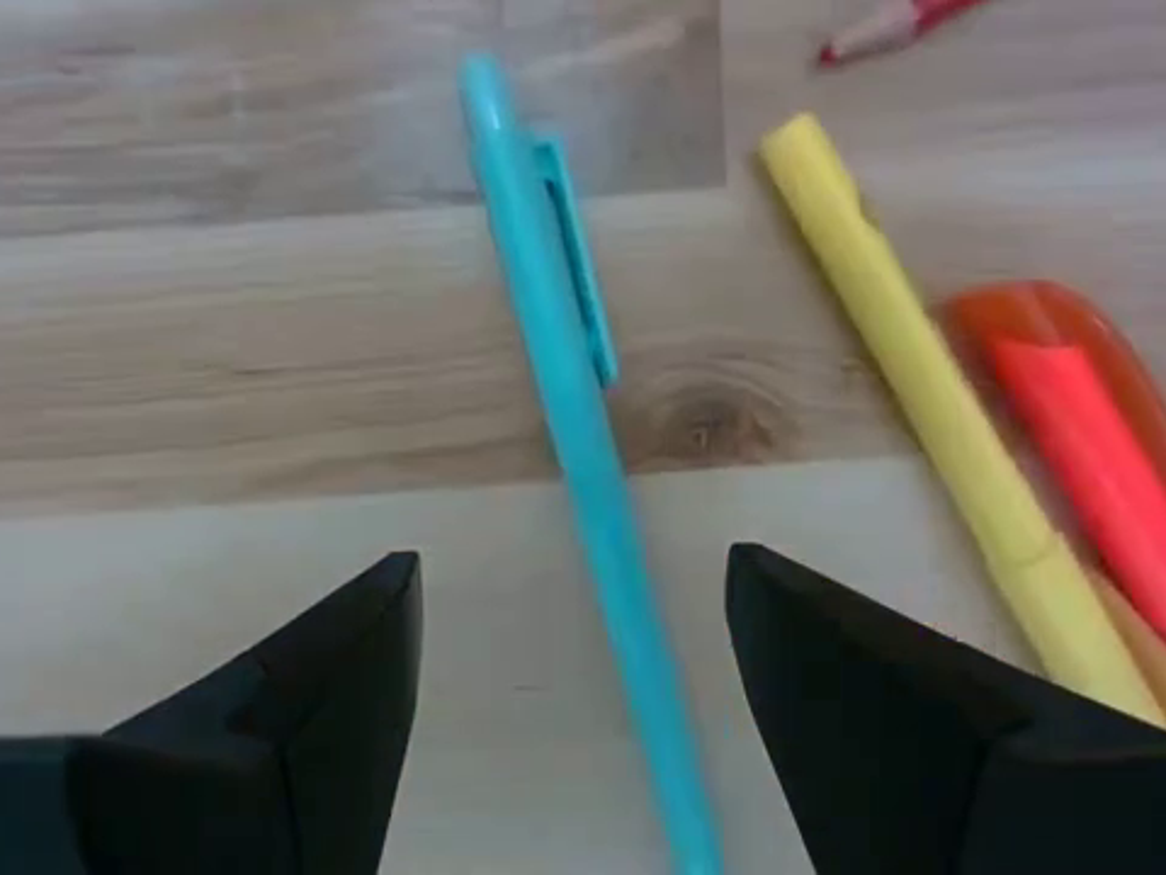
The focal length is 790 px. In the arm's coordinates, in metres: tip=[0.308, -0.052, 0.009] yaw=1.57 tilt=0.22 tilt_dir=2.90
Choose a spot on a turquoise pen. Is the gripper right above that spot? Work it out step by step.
Turquoise pen: at (579, 463)
Going straight down, the gripper lands at: (556, 549)
Gap right in the picture ≈ 0.003 m
Gap up in the picture ≈ 0.014 m
Picture right, in the arm's axes = (cos(yaw), sin(yaw)) = (cos(1.57), sin(1.57)) = (0.001, 1.000)
Picture up, in the arm's axes = (-sin(yaw), cos(yaw)) = (-1.000, 0.001)
Move = gap right * picture right + gap up * picture up = 0.003 * (0.001, 1.000) + 0.014 * (-1.000, 0.001) = (-0.014, 0.003) m
Goal = tip + move = (0.308, -0.052) + (-0.014, 0.003) = (0.294, -0.049) m
Distance to move = sqrt((-0.014)^2 + 0.003^2) = 0.014 m
Lined up (within 0.02 m)? 0.014 < 0.02, so yes
